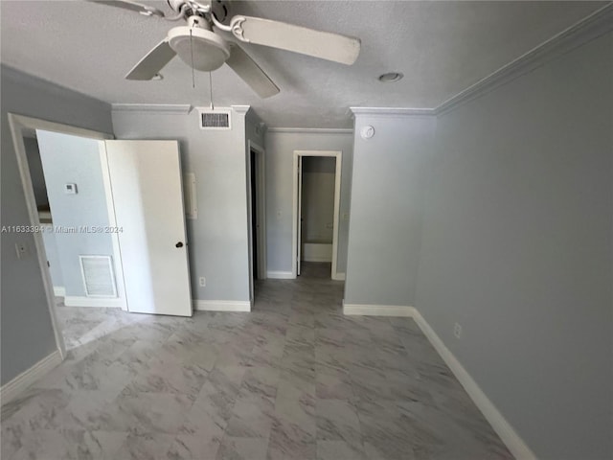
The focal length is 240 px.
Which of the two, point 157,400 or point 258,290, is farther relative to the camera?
point 258,290

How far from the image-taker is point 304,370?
6.75ft

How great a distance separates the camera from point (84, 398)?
1761mm

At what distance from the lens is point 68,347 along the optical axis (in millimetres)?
2279

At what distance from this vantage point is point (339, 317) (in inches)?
113

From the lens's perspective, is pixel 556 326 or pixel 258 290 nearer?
pixel 556 326

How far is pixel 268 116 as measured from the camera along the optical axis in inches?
111

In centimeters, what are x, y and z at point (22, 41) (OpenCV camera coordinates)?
(-156, -103, 133)

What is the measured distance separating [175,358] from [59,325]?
3.36ft

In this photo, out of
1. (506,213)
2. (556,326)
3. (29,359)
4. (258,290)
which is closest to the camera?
(556,326)

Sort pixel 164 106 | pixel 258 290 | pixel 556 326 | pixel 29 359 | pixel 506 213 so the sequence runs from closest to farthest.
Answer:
pixel 556 326 → pixel 506 213 → pixel 29 359 → pixel 164 106 → pixel 258 290

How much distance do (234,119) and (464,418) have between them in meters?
3.16

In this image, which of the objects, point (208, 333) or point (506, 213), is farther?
point (208, 333)

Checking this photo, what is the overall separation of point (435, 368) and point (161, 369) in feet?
7.68

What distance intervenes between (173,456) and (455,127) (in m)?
3.11

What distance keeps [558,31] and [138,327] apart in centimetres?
388

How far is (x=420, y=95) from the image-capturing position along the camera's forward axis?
80.7 inches

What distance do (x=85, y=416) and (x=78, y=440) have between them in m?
0.18

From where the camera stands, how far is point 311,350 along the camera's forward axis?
7.58 ft

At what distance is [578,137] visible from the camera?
1.14 metres

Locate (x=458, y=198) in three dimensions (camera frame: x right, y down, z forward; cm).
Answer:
(129, -27, 207)

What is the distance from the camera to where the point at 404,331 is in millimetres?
2627

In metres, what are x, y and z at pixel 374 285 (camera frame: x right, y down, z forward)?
(0.79, 0.65, 2.86)
